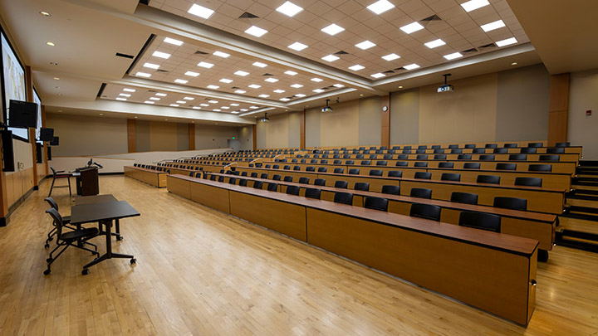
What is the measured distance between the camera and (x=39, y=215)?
18.7 feet

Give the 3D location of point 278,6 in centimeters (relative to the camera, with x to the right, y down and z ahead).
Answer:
(-42, -337, 536)

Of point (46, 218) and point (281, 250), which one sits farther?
point (46, 218)

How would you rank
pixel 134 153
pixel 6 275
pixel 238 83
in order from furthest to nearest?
pixel 134 153 → pixel 238 83 → pixel 6 275

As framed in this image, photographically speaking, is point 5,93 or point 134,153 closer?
point 5,93

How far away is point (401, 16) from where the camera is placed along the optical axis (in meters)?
5.80

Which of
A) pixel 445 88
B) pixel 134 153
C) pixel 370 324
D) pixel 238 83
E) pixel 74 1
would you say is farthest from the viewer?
pixel 134 153

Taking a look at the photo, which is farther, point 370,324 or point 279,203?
point 279,203

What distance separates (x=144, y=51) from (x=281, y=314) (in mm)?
8565

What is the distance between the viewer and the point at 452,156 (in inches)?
308

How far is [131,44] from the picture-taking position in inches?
265

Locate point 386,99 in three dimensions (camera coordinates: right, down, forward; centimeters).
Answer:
(435, -342, 1281)

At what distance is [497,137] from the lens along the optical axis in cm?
979

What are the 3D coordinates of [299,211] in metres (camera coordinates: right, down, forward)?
(0.01, 0.67, 3.94)

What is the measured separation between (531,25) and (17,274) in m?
8.91

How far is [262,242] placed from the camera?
13.1 feet

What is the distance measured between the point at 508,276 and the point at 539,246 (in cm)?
148

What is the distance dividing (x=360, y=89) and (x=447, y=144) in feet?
14.2

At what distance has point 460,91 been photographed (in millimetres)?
10609

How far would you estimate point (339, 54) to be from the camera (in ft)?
26.5

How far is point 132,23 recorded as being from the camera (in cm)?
557

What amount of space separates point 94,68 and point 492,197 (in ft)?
37.7

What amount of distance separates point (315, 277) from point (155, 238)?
2860 millimetres
